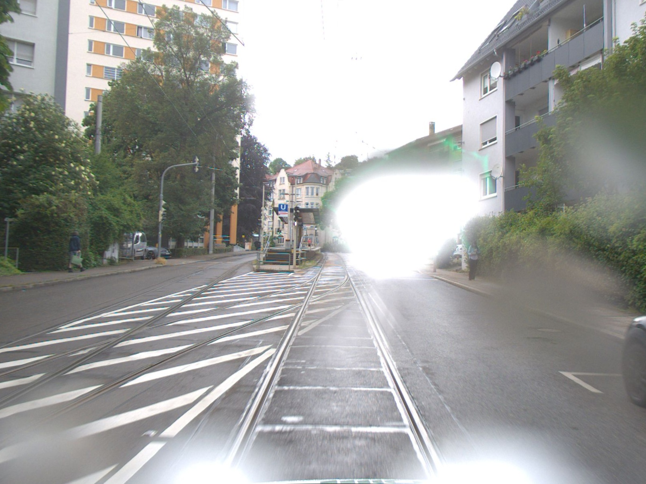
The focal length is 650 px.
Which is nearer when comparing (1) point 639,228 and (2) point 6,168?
(1) point 639,228

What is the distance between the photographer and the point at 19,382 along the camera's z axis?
693 cm

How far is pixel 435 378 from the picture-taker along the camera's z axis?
7516 millimetres

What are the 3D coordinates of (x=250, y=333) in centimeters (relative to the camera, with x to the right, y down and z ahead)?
(-120, 146, 1092)

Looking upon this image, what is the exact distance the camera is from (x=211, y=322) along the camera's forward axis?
1218 cm

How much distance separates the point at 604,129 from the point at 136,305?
50.6 feet

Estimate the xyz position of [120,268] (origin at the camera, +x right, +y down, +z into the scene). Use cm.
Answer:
(-996, 124, 3224)

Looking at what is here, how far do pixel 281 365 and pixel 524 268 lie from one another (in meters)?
17.9

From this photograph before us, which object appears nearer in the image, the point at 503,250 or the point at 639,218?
the point at 639,218

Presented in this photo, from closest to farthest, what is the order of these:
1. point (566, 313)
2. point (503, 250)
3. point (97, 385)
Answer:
point (97, 385), point (566, 313), point (503, 250)

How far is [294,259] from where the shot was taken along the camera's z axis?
3743cm

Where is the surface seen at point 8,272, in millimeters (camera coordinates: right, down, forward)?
(-11468, 1059, 24033)

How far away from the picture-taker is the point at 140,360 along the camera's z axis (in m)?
8.28

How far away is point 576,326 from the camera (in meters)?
13.1

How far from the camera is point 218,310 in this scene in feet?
47.8

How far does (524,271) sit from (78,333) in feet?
58.7

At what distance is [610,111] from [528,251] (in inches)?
240

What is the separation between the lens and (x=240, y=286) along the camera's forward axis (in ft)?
72.2

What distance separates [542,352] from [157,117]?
158ft

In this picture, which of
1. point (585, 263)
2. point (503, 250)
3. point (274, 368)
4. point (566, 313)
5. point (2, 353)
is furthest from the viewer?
point (503, 250)

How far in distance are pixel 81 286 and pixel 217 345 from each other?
1414cm

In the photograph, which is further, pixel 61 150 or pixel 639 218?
pixel 61 150

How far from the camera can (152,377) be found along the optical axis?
731 cm
